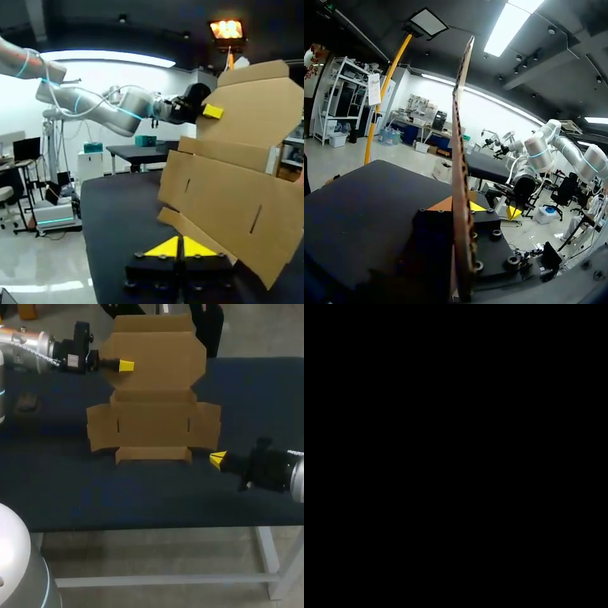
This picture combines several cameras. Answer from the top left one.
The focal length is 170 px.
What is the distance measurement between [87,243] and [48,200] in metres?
1.49

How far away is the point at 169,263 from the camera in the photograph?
67 millimetres

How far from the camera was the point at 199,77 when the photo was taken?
11.774 ft

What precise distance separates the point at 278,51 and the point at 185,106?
3210 mm

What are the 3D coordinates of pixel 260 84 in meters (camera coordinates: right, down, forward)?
(0.194, -0.135, 0.249)

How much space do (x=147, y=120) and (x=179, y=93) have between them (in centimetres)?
101.3

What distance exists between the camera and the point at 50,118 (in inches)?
57.19

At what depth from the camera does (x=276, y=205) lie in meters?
0.15

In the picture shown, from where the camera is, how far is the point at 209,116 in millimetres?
346

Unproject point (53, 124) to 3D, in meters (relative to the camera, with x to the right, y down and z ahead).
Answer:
(-1.067, -0.321, 1.587)

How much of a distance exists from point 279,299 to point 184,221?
9.97 inches

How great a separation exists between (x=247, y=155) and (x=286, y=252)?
155 millimetres

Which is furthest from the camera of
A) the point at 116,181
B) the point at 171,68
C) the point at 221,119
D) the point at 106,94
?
the point at 171,68

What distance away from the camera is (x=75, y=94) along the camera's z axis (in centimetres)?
52.3

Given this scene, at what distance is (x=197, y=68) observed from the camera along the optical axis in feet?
11.70

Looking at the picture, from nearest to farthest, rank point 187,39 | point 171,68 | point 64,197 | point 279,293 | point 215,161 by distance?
point 279,293 → point 215,161 → point 64,197 → point 187,39 → point 171,68

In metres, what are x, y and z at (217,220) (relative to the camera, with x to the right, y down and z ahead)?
(0.107, 0.112, 0.246)

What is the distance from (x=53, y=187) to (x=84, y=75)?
7.546ft

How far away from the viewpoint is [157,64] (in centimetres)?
319.6

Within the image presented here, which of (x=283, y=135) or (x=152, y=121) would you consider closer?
(x=283, y=135)

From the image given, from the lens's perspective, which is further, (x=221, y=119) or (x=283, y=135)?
(x=221, y=119)

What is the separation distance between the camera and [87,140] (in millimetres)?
2975

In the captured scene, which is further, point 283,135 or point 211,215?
point 211,215
